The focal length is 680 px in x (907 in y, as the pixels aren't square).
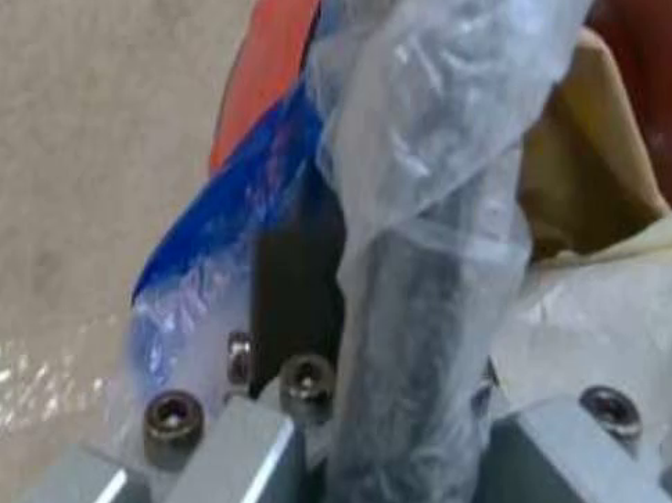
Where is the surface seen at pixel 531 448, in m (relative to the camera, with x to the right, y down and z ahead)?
(0.025, 0.019, 0.089)

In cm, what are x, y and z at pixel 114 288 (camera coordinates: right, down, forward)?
(-14.6, 1.8, 43.4)

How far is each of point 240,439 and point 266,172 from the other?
6.3 cm

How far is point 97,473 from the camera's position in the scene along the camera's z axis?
8.4 centimetres

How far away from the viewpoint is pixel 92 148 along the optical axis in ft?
1.438

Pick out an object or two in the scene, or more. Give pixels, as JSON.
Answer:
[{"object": "bunched plastic bag", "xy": [444, 60]}]

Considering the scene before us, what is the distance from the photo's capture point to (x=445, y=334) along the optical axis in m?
0.084

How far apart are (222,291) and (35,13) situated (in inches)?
14.57

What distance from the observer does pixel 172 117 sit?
17.88 inches

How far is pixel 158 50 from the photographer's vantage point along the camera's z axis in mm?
456

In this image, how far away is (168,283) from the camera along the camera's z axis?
14.4cm

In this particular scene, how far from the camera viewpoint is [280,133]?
140 millimetres

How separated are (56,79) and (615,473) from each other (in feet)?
1.411

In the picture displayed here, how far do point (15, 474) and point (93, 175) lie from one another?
15.0 cm

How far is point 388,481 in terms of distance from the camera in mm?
88
